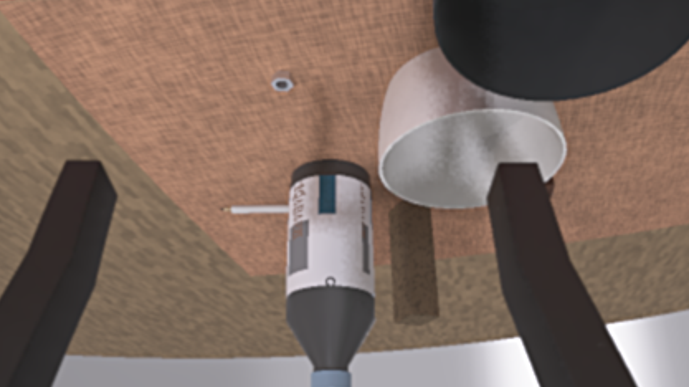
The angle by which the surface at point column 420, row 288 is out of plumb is 0 deg.
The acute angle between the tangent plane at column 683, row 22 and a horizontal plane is 85 deg.
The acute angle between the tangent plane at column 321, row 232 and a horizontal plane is 90 deg.
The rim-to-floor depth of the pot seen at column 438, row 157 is 5.3 centimeters.
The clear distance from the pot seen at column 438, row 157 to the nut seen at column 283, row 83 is 6.0 centimeters.
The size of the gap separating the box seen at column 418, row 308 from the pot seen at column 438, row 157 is 9.4 centimeters.
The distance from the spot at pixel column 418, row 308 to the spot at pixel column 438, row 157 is 13.2 centimeters.
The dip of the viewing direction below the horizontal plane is 28 deg.
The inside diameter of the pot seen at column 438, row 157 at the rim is 11.7 centimeters.
